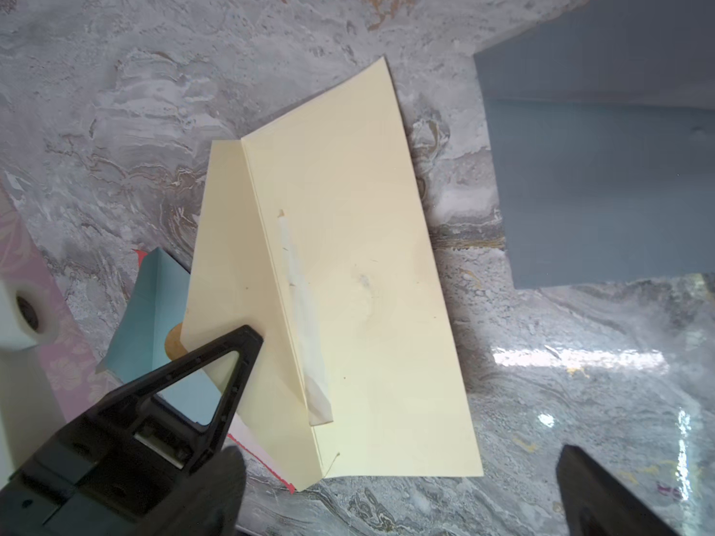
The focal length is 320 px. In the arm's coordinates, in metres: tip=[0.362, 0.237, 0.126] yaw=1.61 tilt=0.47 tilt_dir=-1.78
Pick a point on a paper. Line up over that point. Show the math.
Paper: at (321, 168)
Spot straight below the gripper: (485, 309)
Gap right in the picture ≈ -0.107 m
Gap up in the picture ≈ 0.071 m
Picture right, in the arm's axes = (cos(yaw), sin(yaw)) = (cos(1.61), sin(1.61)) = (-0.039, 0.999)
Picture up, in the arm's axes = (-sin(yaw), cos(yaw)) = (-0.999, -0.039)
Move = gap right × picture right + gap up × picture up = -0.107 × (-0.039, 0.999) + 0.071 × (-0.999, -0.039) = (-0.067, -0.110) m
Goal = tip + move = (0.362, 0.237) + (-0.067, -0.110) = (0.295, 0.127) m
Length of the move = √((-0.067)² + (-0.110)²) = 0.129 m
Already lined up (within 0.02 m)? 0.129 ≥ 0.02, so no
